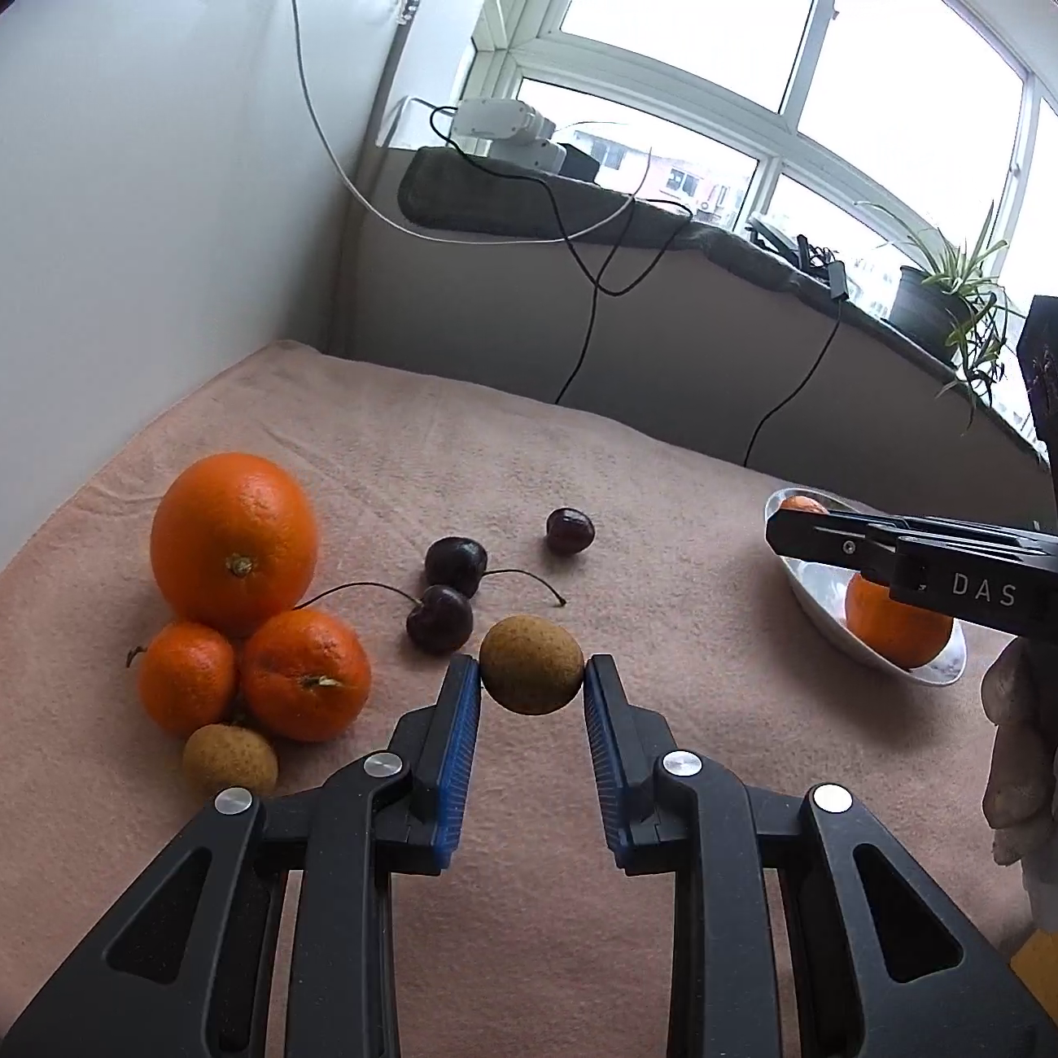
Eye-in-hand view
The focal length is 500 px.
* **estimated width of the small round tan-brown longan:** 25 mm.
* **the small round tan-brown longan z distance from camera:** 112 mm.
